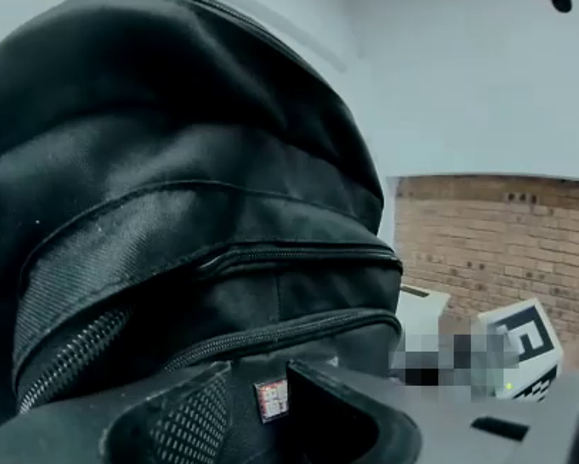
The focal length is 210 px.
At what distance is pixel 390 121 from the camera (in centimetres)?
127.4

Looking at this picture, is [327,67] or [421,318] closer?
[421,318]

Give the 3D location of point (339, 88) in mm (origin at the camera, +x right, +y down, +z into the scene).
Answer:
(326, -897, 1243)

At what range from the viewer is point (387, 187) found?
1397 millimetres

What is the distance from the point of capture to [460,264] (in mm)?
1159

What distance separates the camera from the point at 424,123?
114.1 centimetres

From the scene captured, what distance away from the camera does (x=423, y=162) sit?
1.185 meters

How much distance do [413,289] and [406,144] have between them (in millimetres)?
860

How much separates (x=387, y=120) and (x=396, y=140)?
146 mm

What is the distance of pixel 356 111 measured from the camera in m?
1.413

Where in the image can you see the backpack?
[161, 187]

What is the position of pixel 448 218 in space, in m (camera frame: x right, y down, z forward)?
(0.989, -0.104, 1.210)

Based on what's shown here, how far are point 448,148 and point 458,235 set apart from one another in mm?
509

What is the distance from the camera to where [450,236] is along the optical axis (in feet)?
3.954

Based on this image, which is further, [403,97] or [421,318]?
[403,97]

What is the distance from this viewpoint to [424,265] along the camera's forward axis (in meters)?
1.318

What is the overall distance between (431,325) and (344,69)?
60.76 inches
